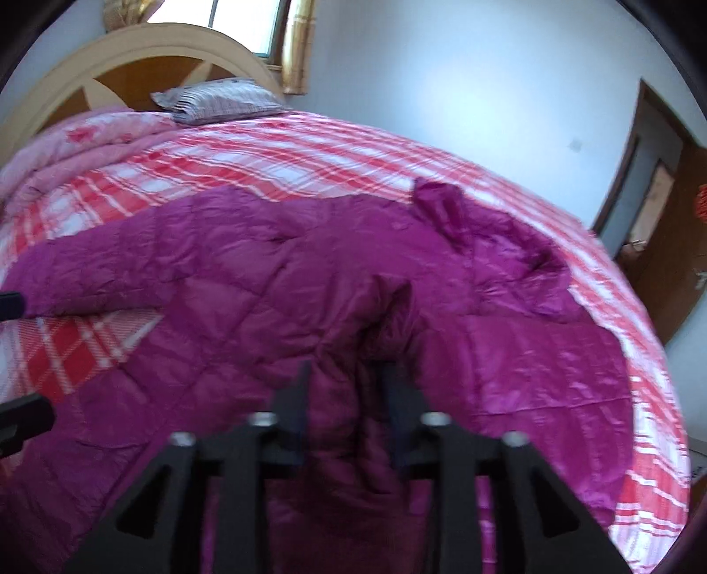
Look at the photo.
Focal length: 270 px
Comparing how far point (x=286, y=529) and point (x=515, y=313) are from the camera, the nearer is point (x=286, y=529).
Point (x=229, y=360) is at a depth of 13.4cm.
The estimated depth of point (x=213, y=334) from the camera is 14.1cm.
The distance from the camera to point (x=327, y=468) is 9.8cm.
Measured in 3D, the distance from point (x=213, y=334) to point (x=529, y=286) is 28.8cm.
